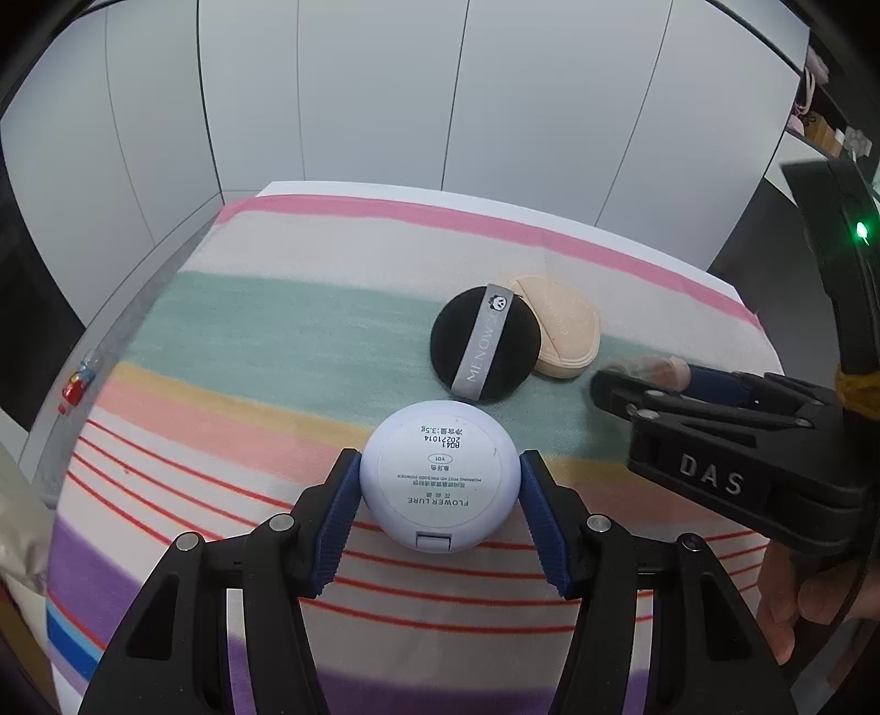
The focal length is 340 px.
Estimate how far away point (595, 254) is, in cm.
24.7
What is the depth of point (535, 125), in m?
0.667
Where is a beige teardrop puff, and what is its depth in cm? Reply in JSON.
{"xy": [567, 330], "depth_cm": 16.8}
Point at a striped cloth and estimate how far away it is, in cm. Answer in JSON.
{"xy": [275, 330], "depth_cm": 16.9}
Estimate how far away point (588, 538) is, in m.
0.070
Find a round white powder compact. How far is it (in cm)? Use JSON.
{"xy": [440, 484], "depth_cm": 10.6}
